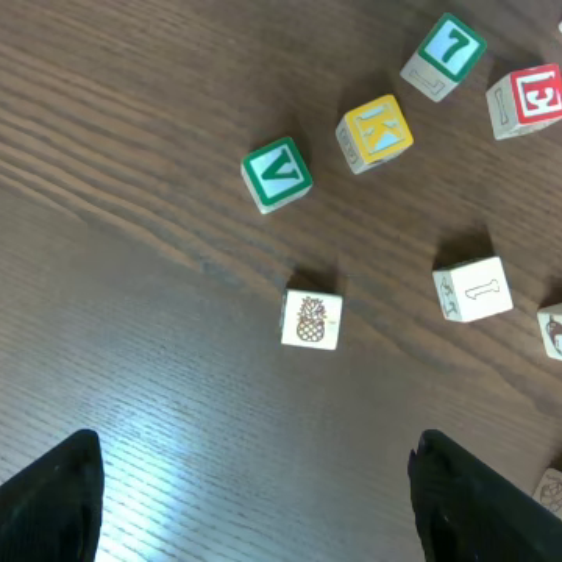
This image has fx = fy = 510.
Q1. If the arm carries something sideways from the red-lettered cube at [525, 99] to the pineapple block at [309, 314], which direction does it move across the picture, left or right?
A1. left

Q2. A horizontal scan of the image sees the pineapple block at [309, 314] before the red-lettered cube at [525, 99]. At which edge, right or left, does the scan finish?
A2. right

